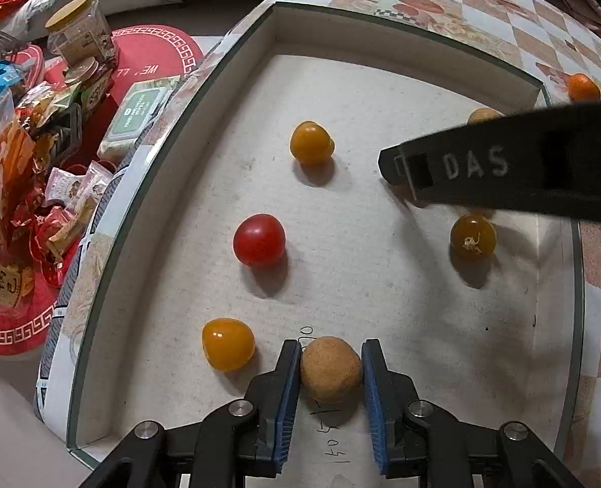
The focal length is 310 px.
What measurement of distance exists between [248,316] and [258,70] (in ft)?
0.538

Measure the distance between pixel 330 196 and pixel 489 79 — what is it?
16.1 centimetres

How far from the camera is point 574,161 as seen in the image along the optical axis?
0.100 ft

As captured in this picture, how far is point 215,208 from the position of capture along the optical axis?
0.153 meters

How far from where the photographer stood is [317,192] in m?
0.155

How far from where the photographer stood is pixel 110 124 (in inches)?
14.50

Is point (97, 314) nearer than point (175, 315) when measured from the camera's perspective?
Yes

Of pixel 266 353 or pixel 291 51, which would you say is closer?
pixel 266 353

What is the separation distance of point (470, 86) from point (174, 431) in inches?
10.46

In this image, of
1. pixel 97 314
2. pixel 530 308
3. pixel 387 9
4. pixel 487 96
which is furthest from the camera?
pixel 387 9

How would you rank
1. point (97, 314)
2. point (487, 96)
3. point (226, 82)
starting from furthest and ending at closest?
point (487, 96) → point (226, 82) → point (97, 314)

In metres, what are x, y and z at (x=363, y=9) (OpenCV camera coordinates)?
(0.052, -0.226, 0.232)

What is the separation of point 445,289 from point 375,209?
0.052 meters

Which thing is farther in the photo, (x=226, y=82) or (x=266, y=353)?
(x=226, y=82)

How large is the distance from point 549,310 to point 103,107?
0.574 meters

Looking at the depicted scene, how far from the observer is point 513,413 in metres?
0.113

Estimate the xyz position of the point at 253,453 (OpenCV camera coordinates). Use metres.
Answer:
(-0.013, 0.050, 0.063)

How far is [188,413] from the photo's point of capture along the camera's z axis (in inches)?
4.65

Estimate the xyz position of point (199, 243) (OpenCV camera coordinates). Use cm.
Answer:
(-4.9, -0.1, 14.7)

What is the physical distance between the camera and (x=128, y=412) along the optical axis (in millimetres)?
118

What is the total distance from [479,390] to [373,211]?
0.337ft

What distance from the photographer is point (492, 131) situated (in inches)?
1.64

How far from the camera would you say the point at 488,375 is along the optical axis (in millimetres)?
120
